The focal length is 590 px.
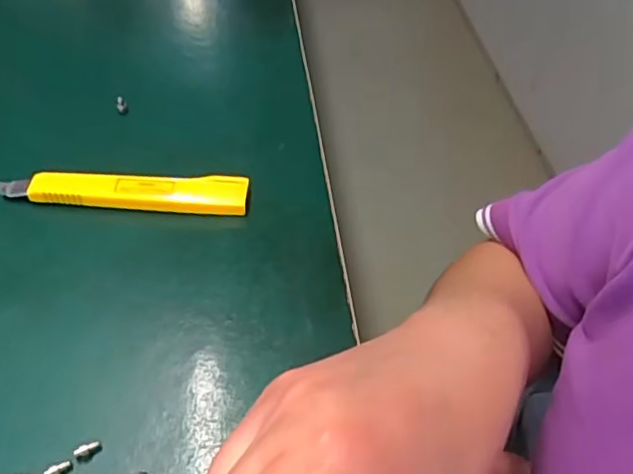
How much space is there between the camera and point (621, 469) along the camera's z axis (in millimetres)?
233

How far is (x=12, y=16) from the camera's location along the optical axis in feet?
1.798

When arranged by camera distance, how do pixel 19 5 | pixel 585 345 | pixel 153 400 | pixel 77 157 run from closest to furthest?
pixel 153 400 → pixel 585 345 → pixel 19 5 → pixel 77 157

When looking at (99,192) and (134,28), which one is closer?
(99,192)

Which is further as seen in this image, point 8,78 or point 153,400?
point 8,78

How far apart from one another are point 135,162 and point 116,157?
0.075 feet

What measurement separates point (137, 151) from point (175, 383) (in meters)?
0.517

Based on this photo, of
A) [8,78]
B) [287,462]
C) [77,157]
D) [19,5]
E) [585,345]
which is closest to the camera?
[287,462]

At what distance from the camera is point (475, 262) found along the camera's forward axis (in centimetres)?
34.6

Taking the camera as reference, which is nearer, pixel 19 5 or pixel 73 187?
pixel 73 187

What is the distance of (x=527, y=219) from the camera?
341 millimetres

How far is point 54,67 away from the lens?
0.601 m

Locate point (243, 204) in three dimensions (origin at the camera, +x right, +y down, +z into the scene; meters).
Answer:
(-0.039, -0.017, 0.311)

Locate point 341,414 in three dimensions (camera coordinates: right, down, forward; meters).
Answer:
(0.007, 0.052, 0.173)

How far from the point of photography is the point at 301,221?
1.017ft

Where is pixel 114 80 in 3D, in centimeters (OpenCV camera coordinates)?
(-21.6, -16.8, 62.6)

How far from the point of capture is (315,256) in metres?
0.297

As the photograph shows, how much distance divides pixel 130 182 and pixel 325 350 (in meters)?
0.136

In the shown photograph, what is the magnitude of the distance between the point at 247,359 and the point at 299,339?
2.6 centimetres

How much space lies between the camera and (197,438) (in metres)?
0.236

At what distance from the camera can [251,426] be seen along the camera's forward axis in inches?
7.61

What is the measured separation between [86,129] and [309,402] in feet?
1.945

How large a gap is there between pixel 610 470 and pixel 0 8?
592mm
